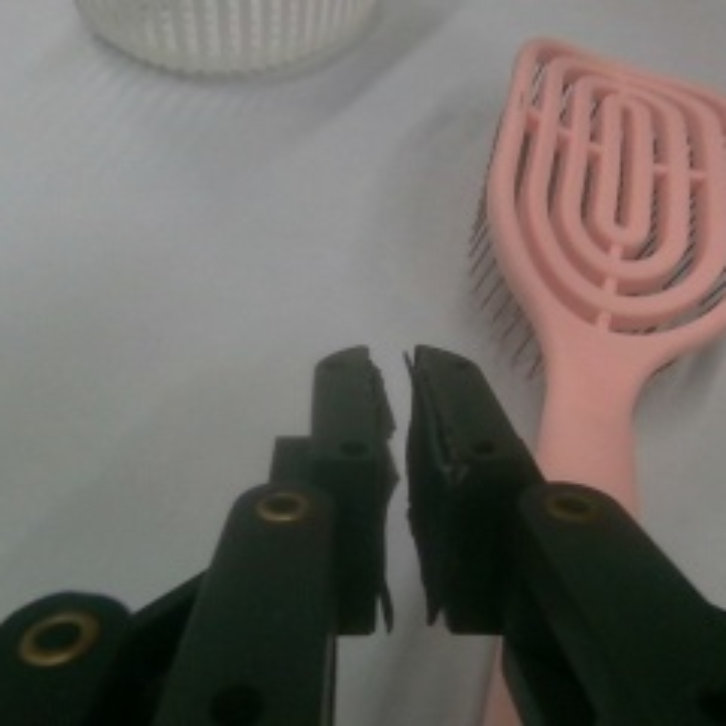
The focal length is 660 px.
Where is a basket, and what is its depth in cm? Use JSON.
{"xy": [225, 28], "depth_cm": 21.0}
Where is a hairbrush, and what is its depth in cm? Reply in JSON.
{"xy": [621, 213], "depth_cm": 16.9}
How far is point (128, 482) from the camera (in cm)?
15.0
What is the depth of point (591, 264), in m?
0.158
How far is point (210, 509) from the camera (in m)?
0.149
